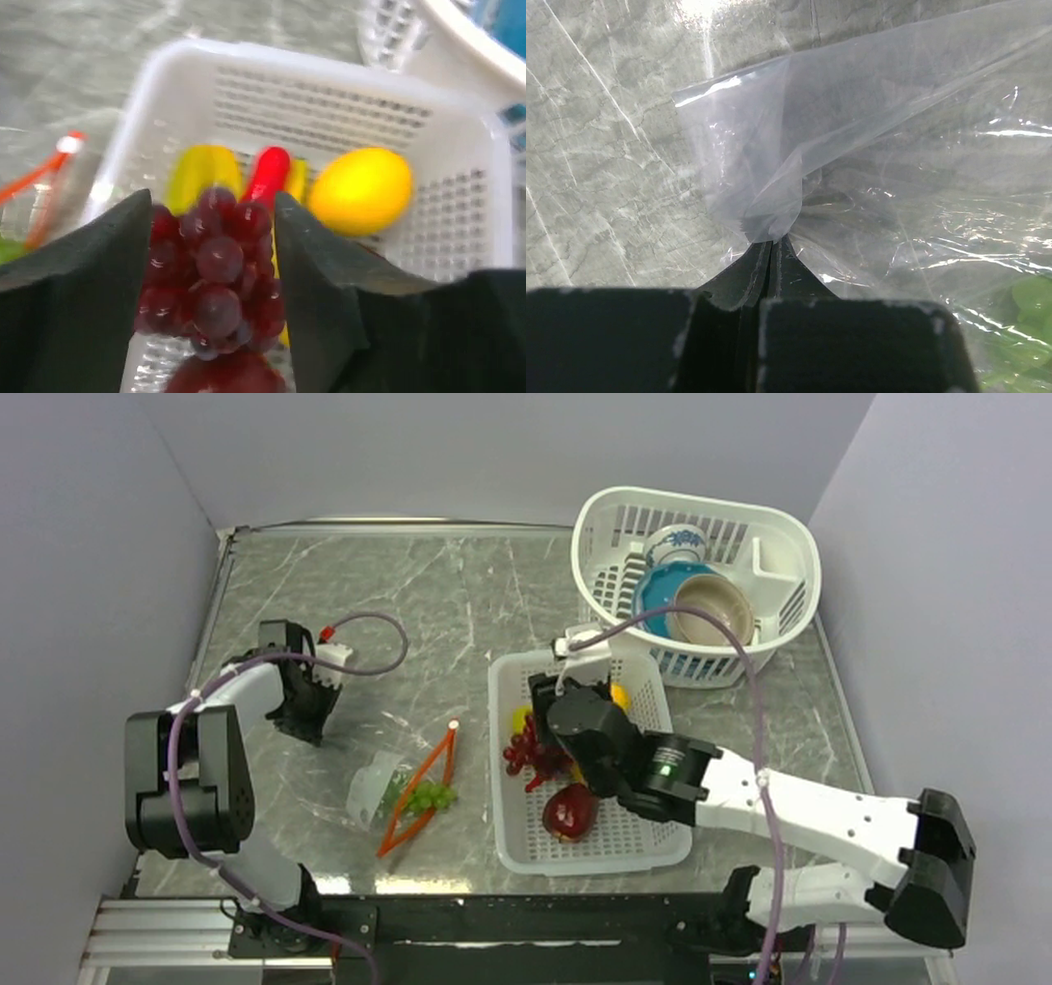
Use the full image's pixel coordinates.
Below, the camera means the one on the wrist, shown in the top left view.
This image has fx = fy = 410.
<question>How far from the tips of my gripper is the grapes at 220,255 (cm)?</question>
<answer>3.1 cm away.</answer>
